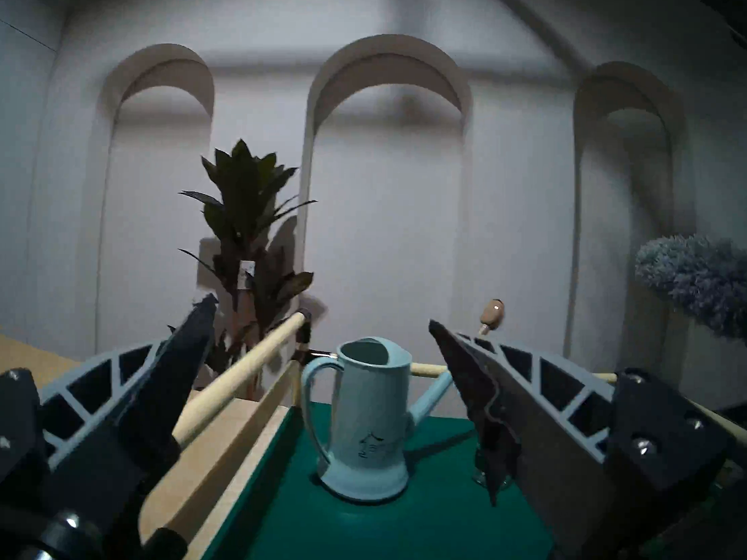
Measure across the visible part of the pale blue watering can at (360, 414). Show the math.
Real span ≈ 23.4 cm
Edges: (328, 488), (392, 342)
Span in the image = √((392 − 328)² + (488 − 342)²) = 159 px
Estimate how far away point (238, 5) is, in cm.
164.2
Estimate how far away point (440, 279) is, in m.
1.65
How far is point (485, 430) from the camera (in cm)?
7.7
